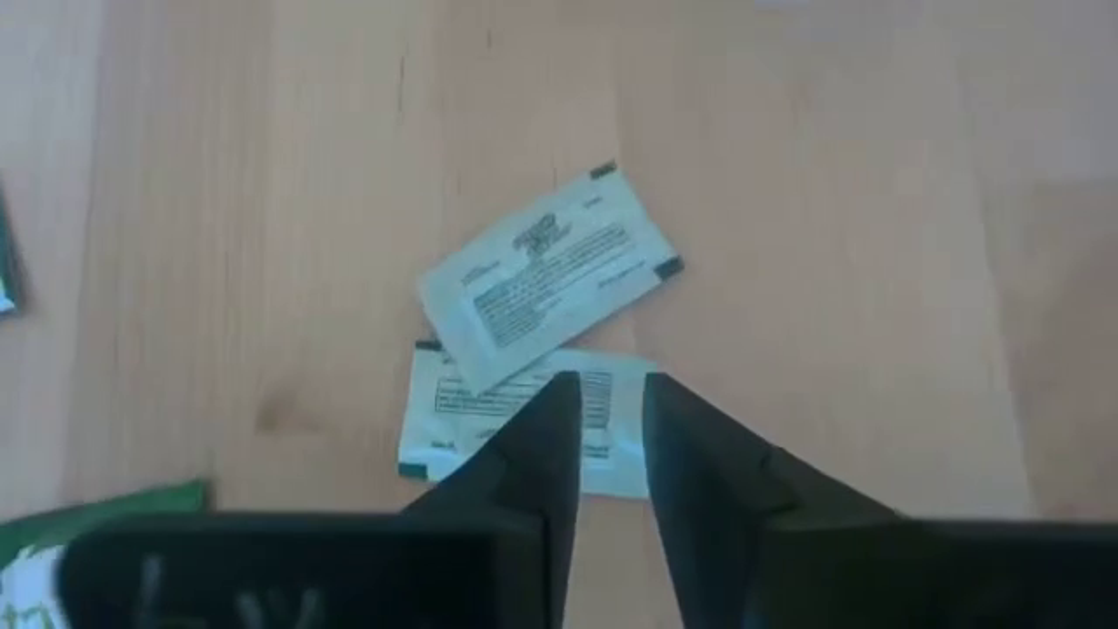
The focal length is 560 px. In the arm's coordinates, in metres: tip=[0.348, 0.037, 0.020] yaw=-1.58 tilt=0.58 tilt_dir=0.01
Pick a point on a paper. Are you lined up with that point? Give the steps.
Paper: at (561, 264)
Where the gripper would land: (603, 415)
Gap right in the image: about -0.010 m
Gap up in the image: about 0.039 m
Image right, in the arm's axes = (cos(yaw), sin(yaw)) = (cos(-1.58), sin(-1.58)) = (-0.009, -1.000)
Image up, in the arm's axes = (-sin(yaw), cos(yaw)) = (1.000, -0.009)
Move = gap right * image right + gap up * image up = -0.010 * (-0.009, -1.000) + 0.039 * (1.000, -0.009) = (0.039, 0.010) m
Goal = tip + move = (0.348, 0.037) + (0.039, 0.010) = (0.387, 0.047) m
Distance to move = sqrt(0.039^2 + 0.010^2) = 0.040 m
Lined up (within 0.02 m)? 0.040 >= 0.02, so no
